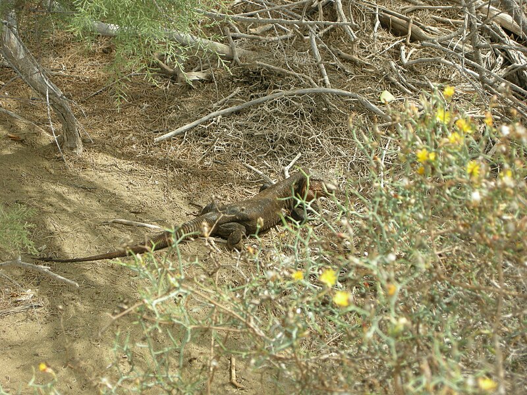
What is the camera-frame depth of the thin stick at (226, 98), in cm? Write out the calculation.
Opposite edges: (212, 107), (240, 88)
Real size across the line of sight: about 39.7 cm
Apparent size = sqrt((240 - 212)^2 + (107 - 88)^2) = 34 px
Focal length: about 580 px
Depth = focal length * real size / apparent size = 580 * 39.7 / 34 = 677.2 cm
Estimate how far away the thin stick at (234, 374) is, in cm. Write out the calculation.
Opposite edges: (231, 356), (241, 389)
Real size across the line of sight: about 24.1 cm
Apparent size = sqrt((241 - 231)^2 + (389 - 356)^2) = 34 px
Depth = focal length * real size / apparent size = 580 * 24.1 / 34 = 411.1 cm
